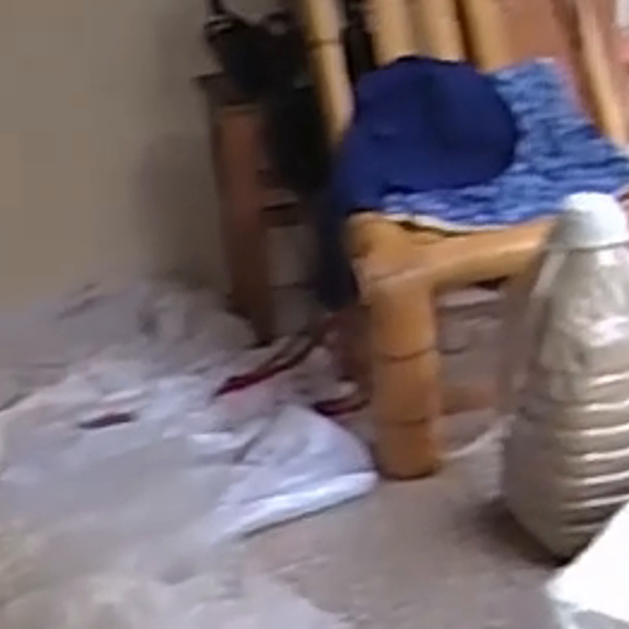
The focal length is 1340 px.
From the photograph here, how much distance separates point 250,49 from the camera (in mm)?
2054

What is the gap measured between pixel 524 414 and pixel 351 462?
295mm

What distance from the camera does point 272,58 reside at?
6.731ft

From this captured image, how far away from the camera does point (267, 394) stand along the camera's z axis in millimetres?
1894

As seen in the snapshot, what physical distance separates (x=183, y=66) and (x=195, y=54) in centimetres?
3.0

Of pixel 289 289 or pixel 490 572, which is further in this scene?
pixel 289 289

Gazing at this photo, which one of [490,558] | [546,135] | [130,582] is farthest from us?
[546,135]

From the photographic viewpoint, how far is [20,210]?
226.8 centimetres

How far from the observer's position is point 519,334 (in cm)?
147.7

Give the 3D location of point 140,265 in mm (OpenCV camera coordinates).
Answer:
(-295, -83, 2276)

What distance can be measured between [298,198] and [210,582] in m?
0.674

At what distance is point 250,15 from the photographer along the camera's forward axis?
2031 mm

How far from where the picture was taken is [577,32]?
1.904 meters

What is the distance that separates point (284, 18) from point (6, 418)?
72.7 centimetres

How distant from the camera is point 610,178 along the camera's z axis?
1.824 meters

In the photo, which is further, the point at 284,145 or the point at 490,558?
the point at 284,145

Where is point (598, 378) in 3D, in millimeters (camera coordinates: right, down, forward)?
(306, 69, 1435)

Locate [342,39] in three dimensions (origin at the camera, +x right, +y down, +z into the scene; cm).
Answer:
(3.7, -36.5, 179.8)

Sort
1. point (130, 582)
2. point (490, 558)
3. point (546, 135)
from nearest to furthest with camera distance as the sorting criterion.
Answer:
1. point (130, 582)
2. point (490, 558)
3. point (546, 135)

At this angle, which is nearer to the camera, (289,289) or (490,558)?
(490,558)

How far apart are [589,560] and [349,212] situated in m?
0.655

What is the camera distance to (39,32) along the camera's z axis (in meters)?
2.217

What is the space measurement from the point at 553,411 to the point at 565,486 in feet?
0.289
